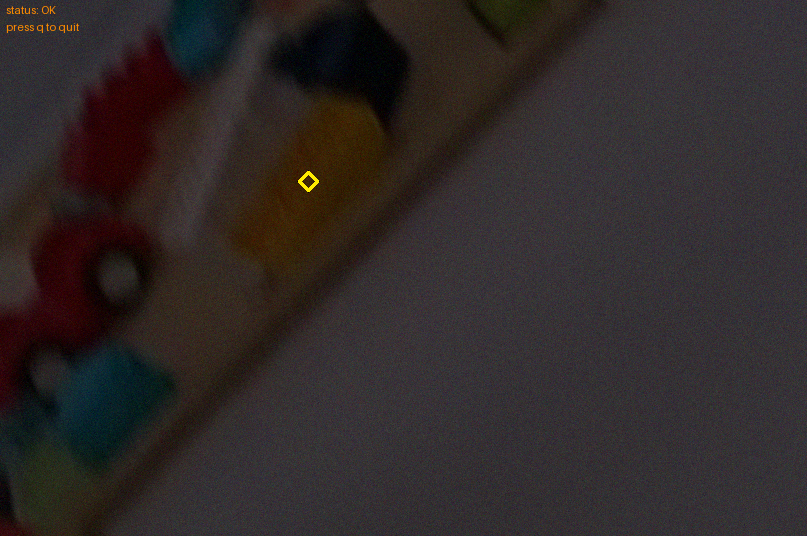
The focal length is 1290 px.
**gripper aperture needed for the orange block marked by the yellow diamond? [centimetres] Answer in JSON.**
{"answer_cm": 2.7}

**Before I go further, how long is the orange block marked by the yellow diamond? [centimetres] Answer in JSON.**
{"answer_cm": 6.2}

